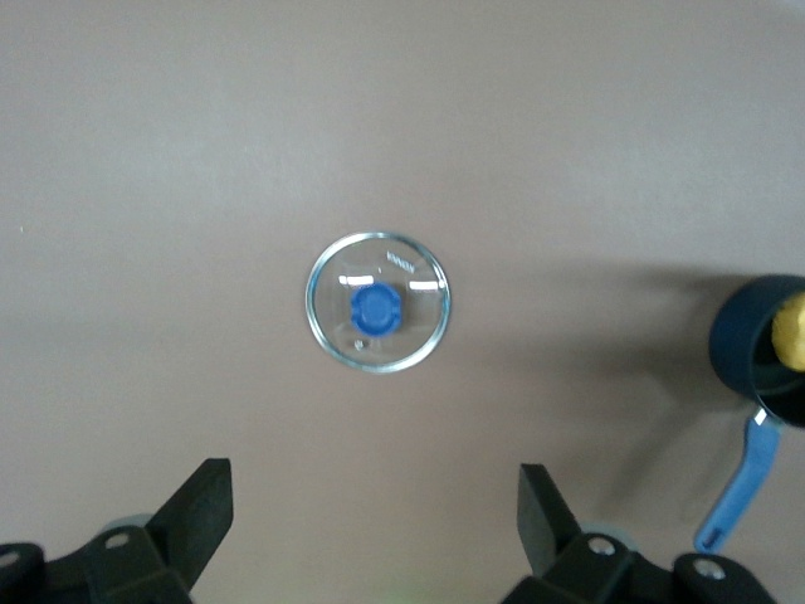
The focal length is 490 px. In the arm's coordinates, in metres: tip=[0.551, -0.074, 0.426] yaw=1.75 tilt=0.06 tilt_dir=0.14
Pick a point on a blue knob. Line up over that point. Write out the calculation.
Blue knob: pixel (375, 302)
Going straight down, the gripper lands at: (398, 314)
Gap right in the image ~ -0.024 m
Gap up in the image ~ 0.014 m
Image right, in the arm's axes = (cos(yaw), sin(yaw)) = (cos(1.75), sin(1.75)) = (-0.178, 0.984)
Image up, in the arm's axes = (-sin(yaw), cos(yaw)) = (-0.984, -0.178)
Move = gap right * image right + gap up * image up = -0.024 * (-0.178, 0.984) + 0.014 * (-0.984, -0.178) = (-0.010, -0.026) m
Goal = tip + move = (0.551, -0.074) + (-0.010, -0.026) = (0.541, -0.100) m
Distance to move = sqrt((-0.010)**2 + (-0.026)**2) = 0.028 m
Lined up already (within 0.02 m)? 0.028 >= 0.02, so no
